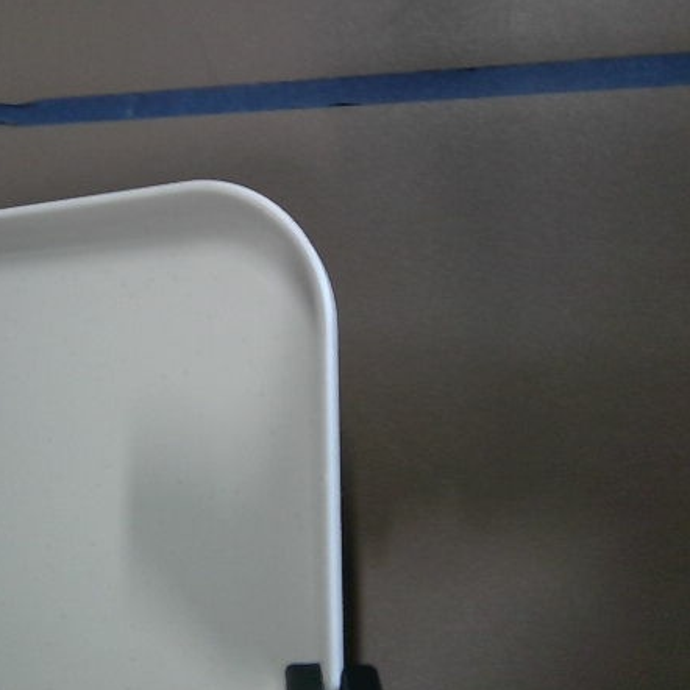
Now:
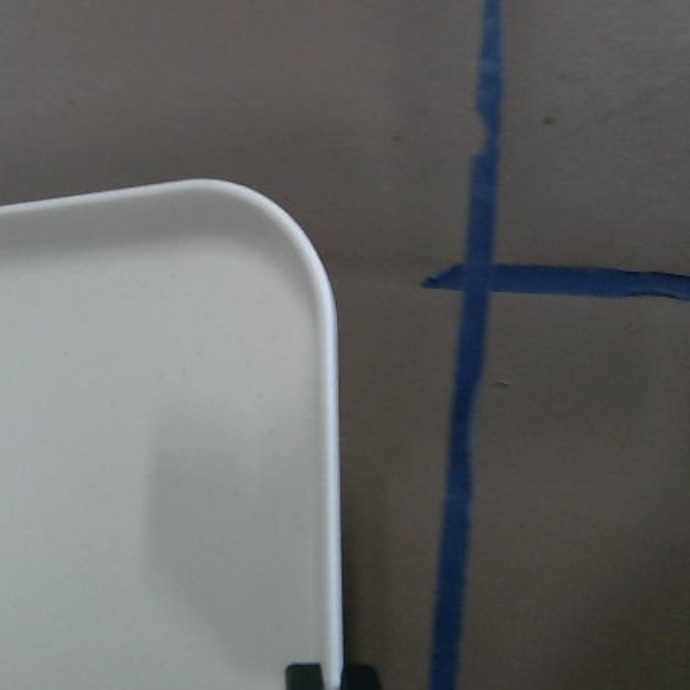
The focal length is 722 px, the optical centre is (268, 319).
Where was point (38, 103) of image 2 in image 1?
out of view
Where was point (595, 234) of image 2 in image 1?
out of view
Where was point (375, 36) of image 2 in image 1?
out of view
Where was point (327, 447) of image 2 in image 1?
moved
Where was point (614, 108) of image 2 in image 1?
out of view
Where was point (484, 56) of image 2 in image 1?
out of view
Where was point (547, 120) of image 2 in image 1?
out of view
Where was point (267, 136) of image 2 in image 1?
out of view
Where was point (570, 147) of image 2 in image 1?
out of view
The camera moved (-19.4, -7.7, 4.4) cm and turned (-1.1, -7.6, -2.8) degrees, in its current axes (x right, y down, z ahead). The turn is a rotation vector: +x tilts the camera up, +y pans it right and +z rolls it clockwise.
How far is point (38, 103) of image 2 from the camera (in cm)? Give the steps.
In image 1: out of view, so can't triangulate
Estimated depth ≈ 36.1 cm
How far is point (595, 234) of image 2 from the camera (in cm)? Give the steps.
In image 1: out of view, so can't triangulate
Estimated depth ≈ 25.2 cm
